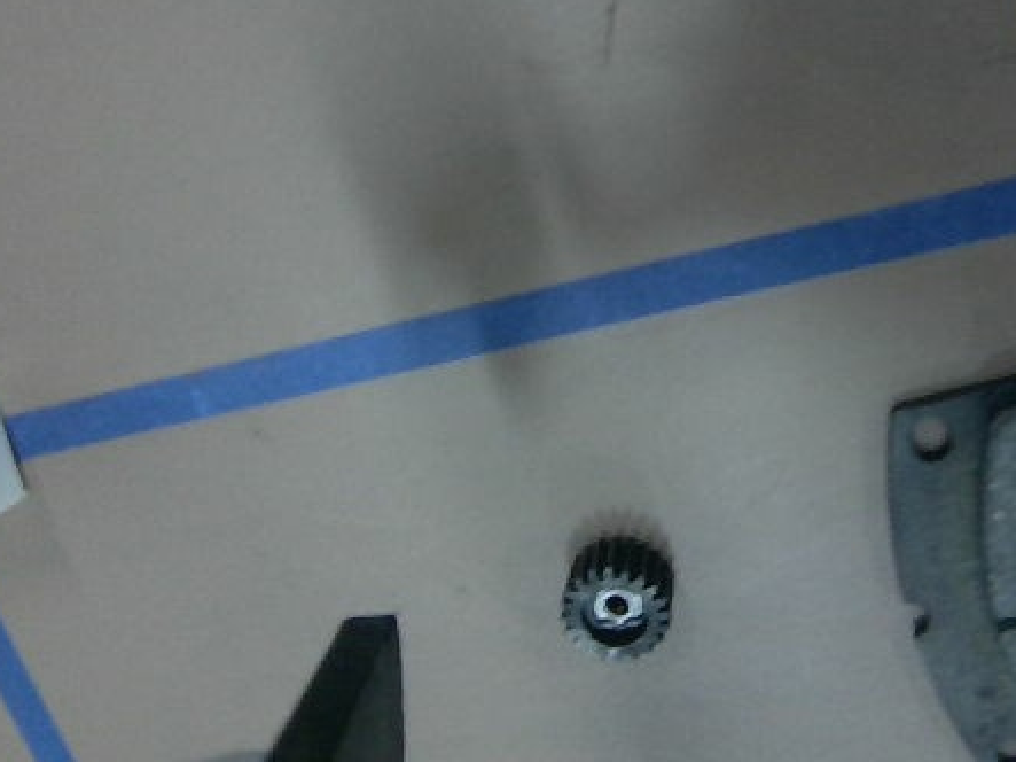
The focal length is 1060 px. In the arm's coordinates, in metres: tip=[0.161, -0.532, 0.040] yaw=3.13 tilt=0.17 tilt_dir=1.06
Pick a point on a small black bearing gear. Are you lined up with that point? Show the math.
Small black bearing gear: pixel (618, 591)
Where the gripper would land: (722, 486)
Gap right in the image ≈ -0.020 m
Gap up in the image ≈ -0.020 m
Image right, in the arm's axes = (cos(yaw), sin(yaw)) = (cos(3.13), sin(3.13)) = (-1.000, 0.012)
Image up, in the arm's axes = (-sin(yaw), cos(yaw)) = (-0.012, -1.000)
Move = gap right × image right + gap up × image up = -0.020 × (-1.000, 0.012) + (-0.020) × (-0.012, -1.000) = (0.020, 0.020) m
Goal = tip + move = (0.161, -0.532) + (0.020, 0.020) = (0.181, -0.512) m
Distance to move = √(0.020² + 0.020²) = 0.028 m
Lined up (within 0.02 m)? 0.028 ≥ 0.02, so no
